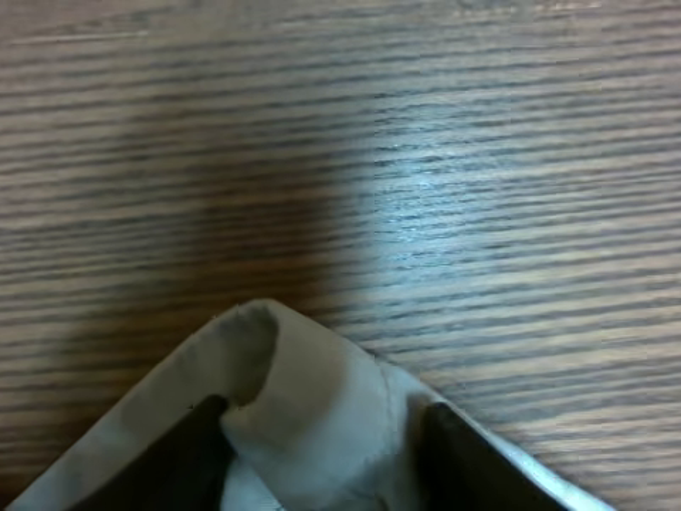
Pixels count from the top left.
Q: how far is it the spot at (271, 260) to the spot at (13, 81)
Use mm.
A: 65 millimeters
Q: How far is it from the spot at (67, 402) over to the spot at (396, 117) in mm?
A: 95 millimeters
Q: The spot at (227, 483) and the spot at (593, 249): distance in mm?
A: 91 millimeters
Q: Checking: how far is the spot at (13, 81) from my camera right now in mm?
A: 94 millimeters
